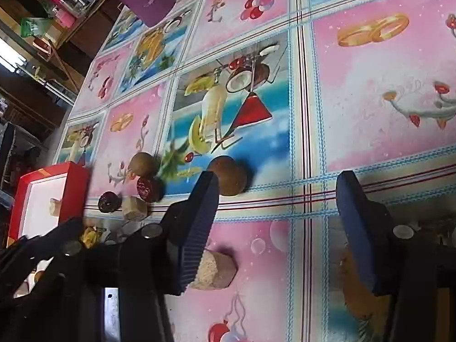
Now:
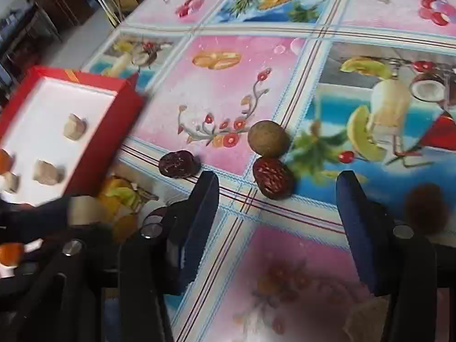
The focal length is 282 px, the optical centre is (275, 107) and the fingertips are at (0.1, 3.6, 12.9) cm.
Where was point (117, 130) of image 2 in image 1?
[77, 197]
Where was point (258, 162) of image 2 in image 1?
[138, 181]
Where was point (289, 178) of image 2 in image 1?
[158, 185]
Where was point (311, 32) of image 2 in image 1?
[169, 74]
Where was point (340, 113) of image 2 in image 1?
[185, 127]
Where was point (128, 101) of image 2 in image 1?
[77, 175]
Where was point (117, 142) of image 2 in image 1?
[82, 205]
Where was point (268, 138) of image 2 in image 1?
[139, 164]
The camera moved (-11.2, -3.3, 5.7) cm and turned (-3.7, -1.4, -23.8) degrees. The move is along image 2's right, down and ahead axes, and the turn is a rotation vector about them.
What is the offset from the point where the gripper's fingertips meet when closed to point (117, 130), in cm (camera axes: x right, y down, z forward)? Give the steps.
Same point in image 1: (77, 197)
Lens distortion: too large to triangulate
Depth ≈ 21.0 cm
Right of the camera ≈ -13.4 cm
Down from the camera ≈ 1.9 cm
From the fingertips = (right, down, depth) − fingertips = (-13.4, 1.9, 21.0) − (0.1, 3.6, 12.9) = (-13.5, -1.7, 8.1) cm
Is that point where the fingertips would close? no
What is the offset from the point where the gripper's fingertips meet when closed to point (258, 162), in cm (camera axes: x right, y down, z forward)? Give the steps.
Same point in image 1: (138, 181)
Lens distortion: too large to triangulate
Depth ≈ 15.6 cm
Right of the camera = (x − centre x) × depth ÷ focal length = (258 − 275) × 15.6 ÷ 282 = -0.9 cm
Down from the camera = (y − centre y) × depth ÷ focal length = (162 − 107) × 15.6 ÷ 282 = 3.0 cm
From the fingertips = (right, down, depth) − fingertips = (-0.9, 3.0, 15.6) − (0.1, 3.6, 12.9) = (-1.0, -0.6, 2.7) cm
Is that point where the fingertips would close? no
